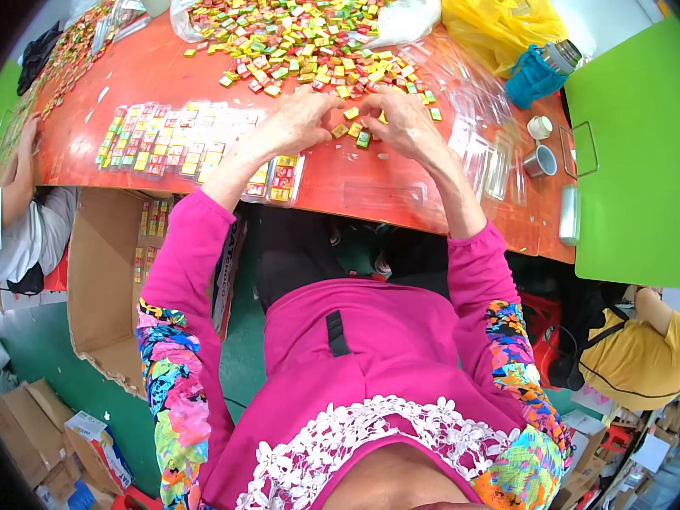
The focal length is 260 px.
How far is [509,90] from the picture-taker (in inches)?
15.43

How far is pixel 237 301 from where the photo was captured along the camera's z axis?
0.96m

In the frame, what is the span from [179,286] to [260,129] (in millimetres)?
185

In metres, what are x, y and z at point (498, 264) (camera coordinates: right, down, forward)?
(0.208, 0.012, 0.297)

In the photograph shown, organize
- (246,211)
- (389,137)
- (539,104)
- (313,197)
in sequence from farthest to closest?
(246,211) → (539,104) → (313,197) → (389,137)

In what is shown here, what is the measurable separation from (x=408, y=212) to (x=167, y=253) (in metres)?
0.33

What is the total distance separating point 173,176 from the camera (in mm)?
345

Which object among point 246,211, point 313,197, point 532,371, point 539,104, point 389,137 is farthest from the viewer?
point 246,211

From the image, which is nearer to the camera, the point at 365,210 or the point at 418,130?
the point at 418,130

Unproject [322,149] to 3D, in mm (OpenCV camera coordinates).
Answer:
(-28, -158, 371)

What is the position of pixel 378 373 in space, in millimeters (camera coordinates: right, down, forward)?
(42, 137, 277)

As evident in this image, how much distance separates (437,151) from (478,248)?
0.428ft

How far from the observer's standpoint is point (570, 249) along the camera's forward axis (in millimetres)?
420

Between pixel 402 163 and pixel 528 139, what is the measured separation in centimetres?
31.6

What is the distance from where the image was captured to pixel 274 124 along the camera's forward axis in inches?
9.99

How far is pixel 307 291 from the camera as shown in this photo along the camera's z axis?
1.523ft

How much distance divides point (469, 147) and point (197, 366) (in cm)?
50.2

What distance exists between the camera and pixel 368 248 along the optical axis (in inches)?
41.70

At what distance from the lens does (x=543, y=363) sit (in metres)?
0.65

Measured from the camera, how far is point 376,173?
15.21 inches

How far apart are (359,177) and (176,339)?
0.33m

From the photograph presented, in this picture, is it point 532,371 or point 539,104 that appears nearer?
point 532,371
